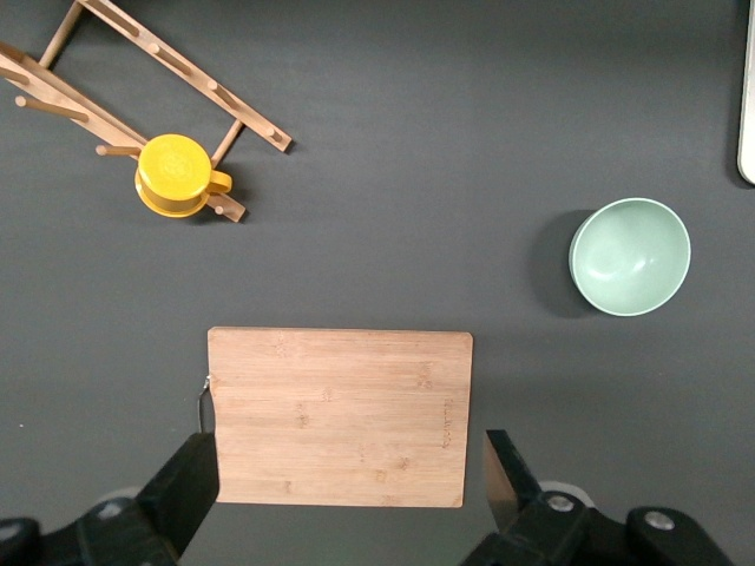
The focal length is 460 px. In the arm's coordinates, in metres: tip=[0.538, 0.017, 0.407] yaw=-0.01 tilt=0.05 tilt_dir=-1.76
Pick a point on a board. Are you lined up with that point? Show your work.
Board: at (334, 418)
Going straight down, the gripper lands at: (375, 293)
Gap right in the picture ≈ -0.057 m
Gap up in the picture ≈ -0.159 m
Picture right, in the arm's axes = (cos(yaw), sin(yaw)) = (cos(-0.01), sin(-0.01)) = (1.000, -0.010)
Picture up, in the arm's axes = (-sin(yaw), cos(yaw)) = (0.010, 1.000)
Move = gap right × picture right + gap up × picture up = -0.057 × (1.000, -0.010) + (-0.159) × (0.010, 1.000) = (-0.059, -0.158) m
New position = tip + move = (0.538, 0.017) + (-0.059, -0.158) = (0.479, -0.141) m
Distance to move = √((-0.059)² + (-0.158)²) = 0.169 m
Lined up (within 0.02 m)? 0.169 ≥ 0.02, so no
